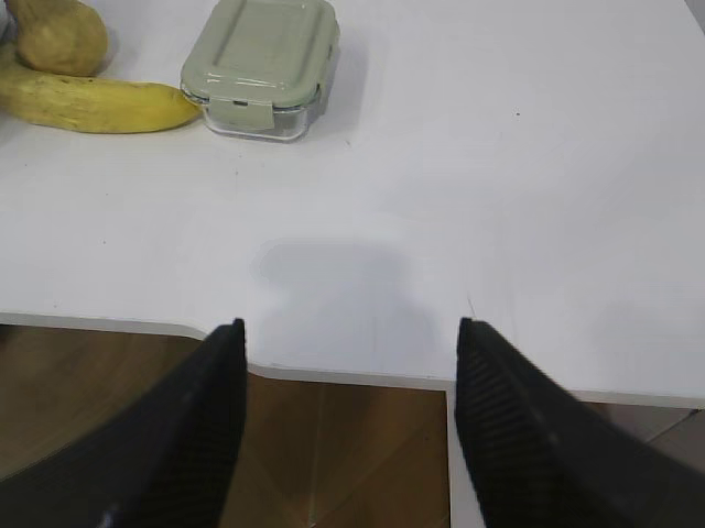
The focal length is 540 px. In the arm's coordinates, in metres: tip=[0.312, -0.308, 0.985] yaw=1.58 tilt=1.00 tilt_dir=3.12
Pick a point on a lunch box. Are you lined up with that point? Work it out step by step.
Lunch box: at (261, 63)
Where the gripper would land if lowered straight down: (327, 491)
Gap right in the image: about -0.051 m
Gap up in the image: about 0.281 m
Image right, in the arm's axes = (cos(yaw), sin(yaw)) = (cos(1.58), sin(1.58)) = (-0.009, 1.000)
Image up, in the arm's axes = (-sin(yaw), cos(yaw)) = (-1.000, -0.009)
Move = gap right * image right + gap up * image up = -0.051 * (-0.009, 1.000) + 0.281 * (-1.000, -0.009) = (-0.281, -0.054) m
New position = tip + move = (0.312, -0.308) + (-0.281, -0.054) = (0.031, -0.362) m
Distance to move = sqrt((-0.281)^2 + (-0.054)^2) = 0.286 m
Lined up (within 0.02 m)? 0.286 >= 0.02, so no
